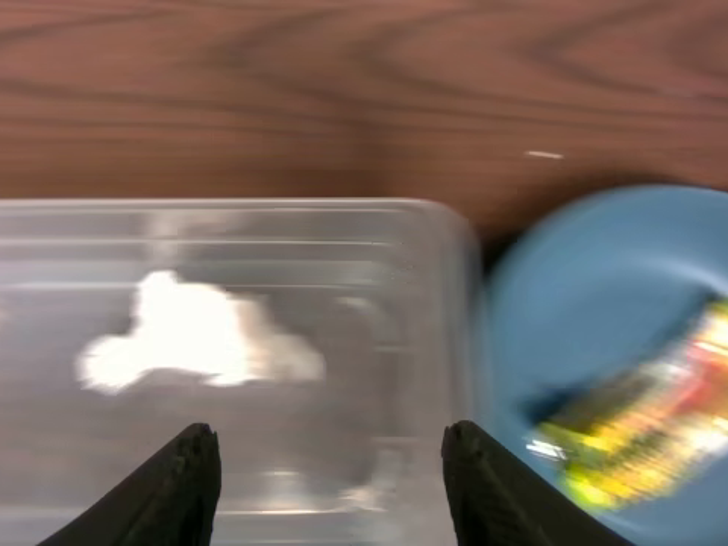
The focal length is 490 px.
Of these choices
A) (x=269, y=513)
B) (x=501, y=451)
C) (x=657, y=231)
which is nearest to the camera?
(x=501, y=451)

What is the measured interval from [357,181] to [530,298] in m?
0.118

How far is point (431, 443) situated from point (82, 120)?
11.23 inches

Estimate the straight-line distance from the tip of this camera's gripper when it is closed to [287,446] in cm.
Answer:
17.0

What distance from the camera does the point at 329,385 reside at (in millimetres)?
262

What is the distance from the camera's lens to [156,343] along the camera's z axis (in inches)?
10.10

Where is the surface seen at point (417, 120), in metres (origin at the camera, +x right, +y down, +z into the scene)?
(0.033, -0.094, 0.308)

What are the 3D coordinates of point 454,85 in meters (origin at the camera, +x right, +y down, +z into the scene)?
(0.056, -0.118, 0.316)

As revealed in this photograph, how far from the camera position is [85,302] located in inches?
10.47

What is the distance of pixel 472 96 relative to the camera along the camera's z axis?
1.030 ft

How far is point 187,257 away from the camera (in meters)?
0.277

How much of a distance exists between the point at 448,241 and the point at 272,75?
15.5 centimetres

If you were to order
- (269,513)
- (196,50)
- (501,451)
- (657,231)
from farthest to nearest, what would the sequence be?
(196,50) → (657,231) → (269,513) → (501,451)

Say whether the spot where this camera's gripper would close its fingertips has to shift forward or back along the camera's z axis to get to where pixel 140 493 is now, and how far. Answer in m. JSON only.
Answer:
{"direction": "back", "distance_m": 0.032}

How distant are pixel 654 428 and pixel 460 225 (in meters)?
0.141

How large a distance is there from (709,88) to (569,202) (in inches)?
4.84

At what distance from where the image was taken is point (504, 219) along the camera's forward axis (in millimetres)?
293

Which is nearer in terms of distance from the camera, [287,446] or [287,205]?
[287,446]

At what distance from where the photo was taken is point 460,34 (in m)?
0.327

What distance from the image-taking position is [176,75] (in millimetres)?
310

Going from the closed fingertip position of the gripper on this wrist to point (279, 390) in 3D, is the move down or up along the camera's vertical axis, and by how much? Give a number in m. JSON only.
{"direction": "down", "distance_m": 0.029}

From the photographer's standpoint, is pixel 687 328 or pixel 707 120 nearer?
pixel 687 328

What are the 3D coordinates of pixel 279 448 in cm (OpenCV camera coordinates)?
(-4.4, 9.1, 25.2)

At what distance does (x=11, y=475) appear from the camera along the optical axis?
0.241m

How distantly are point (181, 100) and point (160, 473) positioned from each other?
0.288m

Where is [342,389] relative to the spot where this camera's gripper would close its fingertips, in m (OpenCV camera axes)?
(-0.004, 0.028, 0.167)

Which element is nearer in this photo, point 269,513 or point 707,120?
point 269,513
